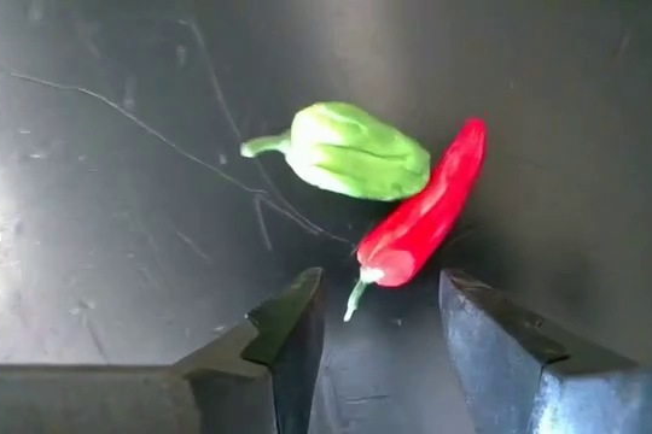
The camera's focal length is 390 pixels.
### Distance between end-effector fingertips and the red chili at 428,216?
24 millimetres.

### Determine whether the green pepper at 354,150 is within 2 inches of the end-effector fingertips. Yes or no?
yes

